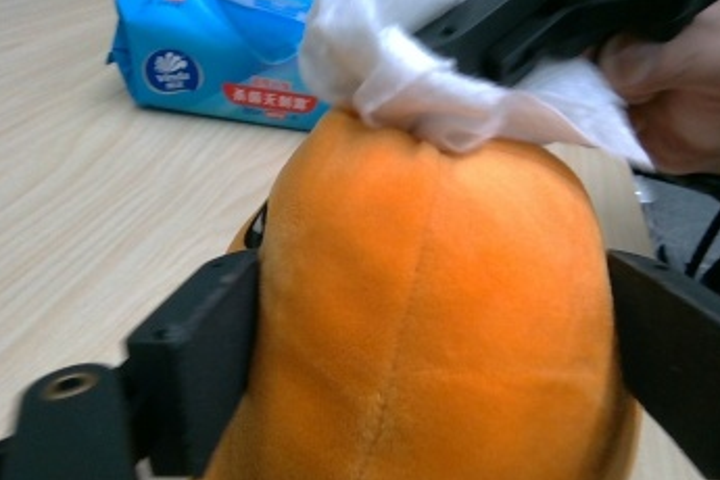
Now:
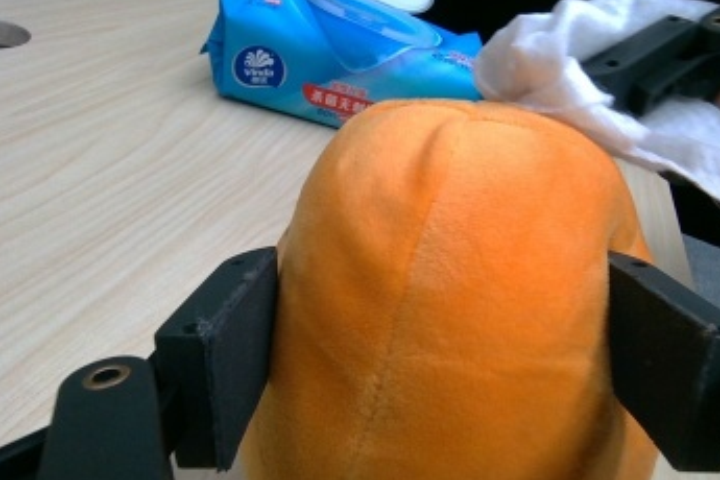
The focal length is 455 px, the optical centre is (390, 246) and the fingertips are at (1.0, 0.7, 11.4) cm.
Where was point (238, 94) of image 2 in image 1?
[157, 103]
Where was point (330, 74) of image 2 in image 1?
[249, 69]
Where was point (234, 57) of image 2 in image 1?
[143, 64]
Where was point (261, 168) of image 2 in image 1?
[187, 179]
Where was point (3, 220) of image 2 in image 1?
out of view
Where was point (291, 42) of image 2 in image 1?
[200, 41]
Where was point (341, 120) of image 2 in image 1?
[270, 117]
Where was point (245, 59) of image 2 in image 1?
[155, 65]
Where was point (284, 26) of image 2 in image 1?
[191, 24]
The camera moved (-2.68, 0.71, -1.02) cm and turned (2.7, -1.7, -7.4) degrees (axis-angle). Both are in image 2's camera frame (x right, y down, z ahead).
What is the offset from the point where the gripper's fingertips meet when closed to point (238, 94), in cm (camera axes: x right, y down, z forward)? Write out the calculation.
Match in image 1: (157, 103)
Lens distortion: small
Corrected for the turn = (157, 103) rotated by (-2.7, 1.7, 7.4) degrees = (195, 101)
Parallax in x = 195 - 238 = -43 px
Pixels from centre = 195 - 390 = -195 px
Depth = (focal length * move right - pixels from centre * move ahead) / parallax = (455 * (-2.68) - (-195) * (-1.02)) / (-43) = (-1219.4 - 198.9) / (-43) = -1418.3 / (-43) = 33.0 cm
Right of the camera = (x - centre x) * depth / focal length = (238 - 390) * 33.0 / 455 = -11.0 cm
Down from the camera = (y - centre y) * depth / focal length = (94 - 246) * 33.0 / 455 = -11.0 cm
From the fingertips = (right, down, depth) - fingertips = (-11.0, -11.0, 33.0) - (1.0, 0.7, 11.4) = (-12.0, -11.7, 21.6) cm
Between the fingers? no
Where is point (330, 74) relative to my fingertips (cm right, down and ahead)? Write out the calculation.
Match in image 1: (249, 69)
Lens distortion: small
Corrected for the turn = (249, 69) rotated by (-2.7, 1.7, 7.4) degrees = (288, 79)
Parallax in x = 288 - 330 = -42 px
Pixels from centre = 288 - 390 = -102 px
Depth = (focal length * move right - pixels from centre * move ahead) / parallax = (455 * (-2.68) - (-102) * (-1.02)) / (-42) = (-1219.4 - 104.04) / (-42) = -1323.44 / (-42) = 31.5 cm
Right of the camera = (x - centre x) * depth / focal length = (330 - 390) * 31.5 / 455 = -4.2 cm
Down from the camera = (y - centre y) * depth / focal length = (74 - 246) * 31.5 / 455 = -11.9 cm
From the fingertips = (right, down, depth) - fingertips = (-4.2, -11.9, 31.5) - (1.0, 0.7, 11.4) = (-5.2, -12.6, 20.1) cm
Between the fingers? no
